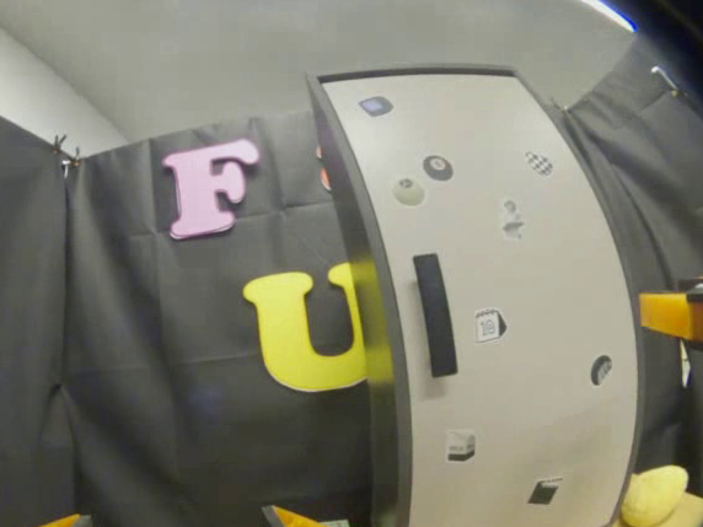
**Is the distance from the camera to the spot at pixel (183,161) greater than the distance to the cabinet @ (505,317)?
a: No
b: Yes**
b

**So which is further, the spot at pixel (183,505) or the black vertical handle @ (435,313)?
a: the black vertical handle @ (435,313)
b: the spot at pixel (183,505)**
b

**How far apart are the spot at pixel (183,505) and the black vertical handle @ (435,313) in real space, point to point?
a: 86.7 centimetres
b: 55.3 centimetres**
a

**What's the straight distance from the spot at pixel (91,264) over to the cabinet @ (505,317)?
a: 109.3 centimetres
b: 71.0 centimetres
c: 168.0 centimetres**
a

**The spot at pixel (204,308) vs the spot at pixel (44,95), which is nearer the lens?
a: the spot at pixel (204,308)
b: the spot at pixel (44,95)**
a

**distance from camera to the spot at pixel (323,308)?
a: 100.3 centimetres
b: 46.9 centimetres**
a

